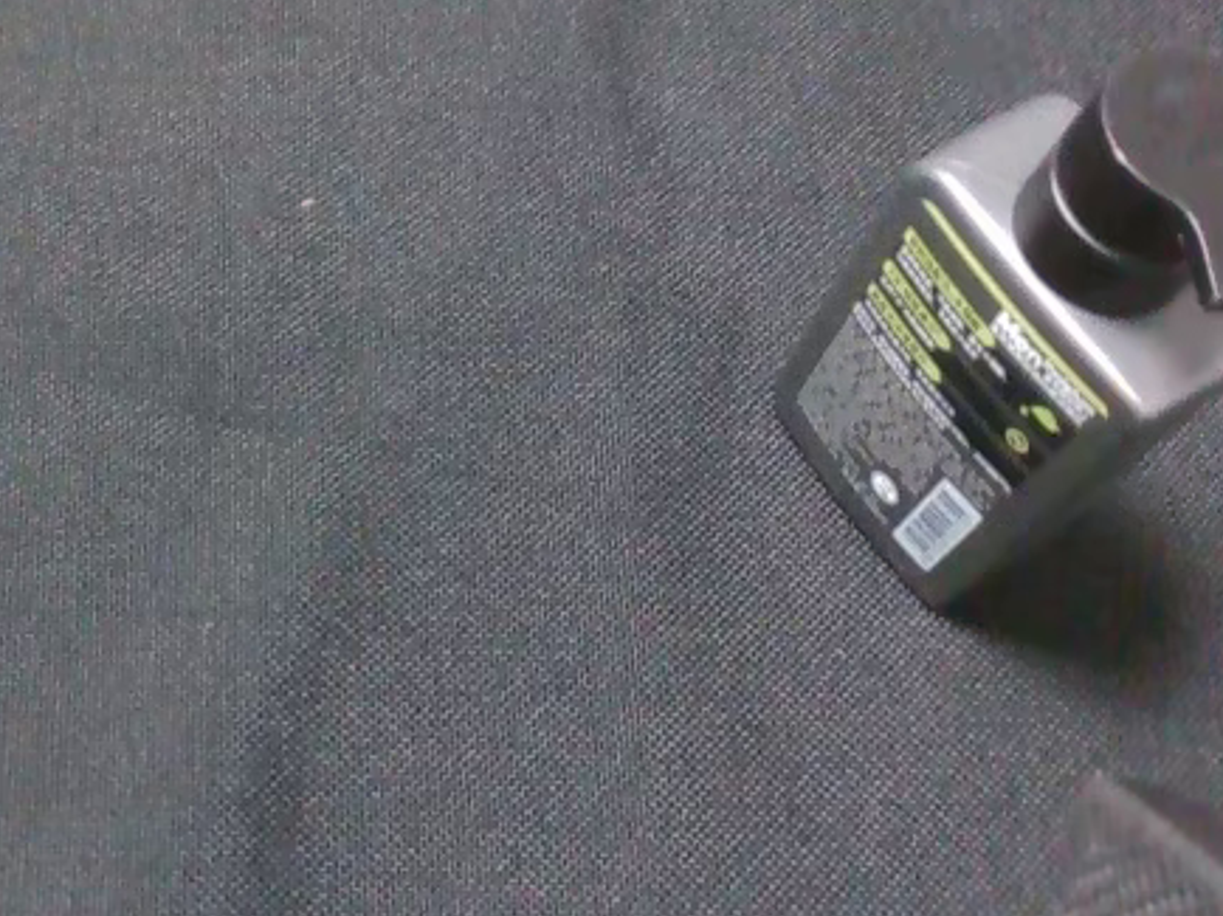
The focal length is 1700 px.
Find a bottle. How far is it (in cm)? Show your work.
Position in the image: (1046, 300)
Opposite edges: (930, 155), (1169, 432)
Size in the image = sqrt((1169 - 930)^2 + (432 - 155)^2) = 366 px
True size ≈ 6.4 cm
Depth = focal length * true size / size in the image = 1700 * 6.4 / 366 = 29.7 cm
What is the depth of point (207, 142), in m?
0.412
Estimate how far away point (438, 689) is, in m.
0.363
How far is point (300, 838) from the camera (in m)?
0.349
